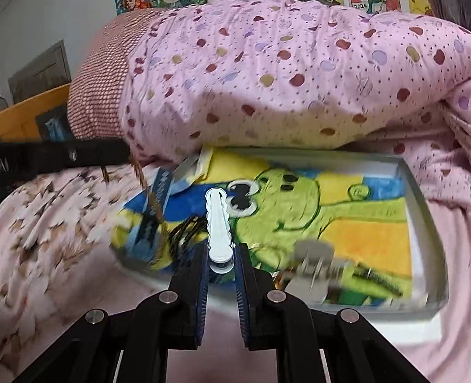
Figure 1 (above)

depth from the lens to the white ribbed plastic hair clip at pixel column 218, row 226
13.4 centimeters
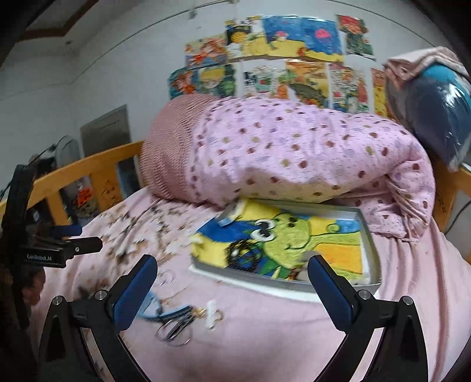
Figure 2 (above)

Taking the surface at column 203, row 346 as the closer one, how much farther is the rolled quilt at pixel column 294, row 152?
18.6 centimeters
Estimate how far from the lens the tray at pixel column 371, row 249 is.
27.6 centimeters
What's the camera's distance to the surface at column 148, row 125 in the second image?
123.6 centimeters
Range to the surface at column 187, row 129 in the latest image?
51.5 centimeters
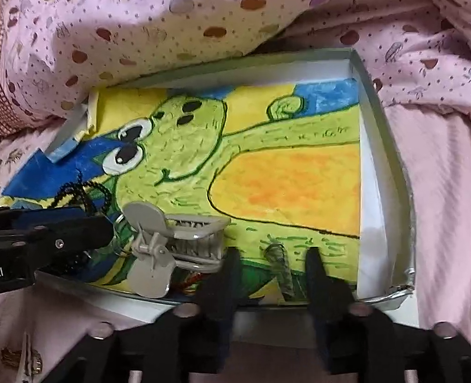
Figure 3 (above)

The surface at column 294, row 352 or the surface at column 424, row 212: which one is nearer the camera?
the surface at column 294, row 352
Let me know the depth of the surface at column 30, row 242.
10.7 centimeters
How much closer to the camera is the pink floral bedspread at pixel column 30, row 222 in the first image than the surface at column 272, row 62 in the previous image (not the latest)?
53.3 centimeters
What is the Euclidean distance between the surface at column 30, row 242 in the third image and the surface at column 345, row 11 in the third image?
32.9 centimeters
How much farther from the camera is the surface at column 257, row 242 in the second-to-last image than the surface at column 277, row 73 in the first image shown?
11.8 centimeters
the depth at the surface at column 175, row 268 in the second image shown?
33.6 centimeters
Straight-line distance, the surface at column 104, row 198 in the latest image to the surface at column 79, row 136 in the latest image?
13.6 centimeters
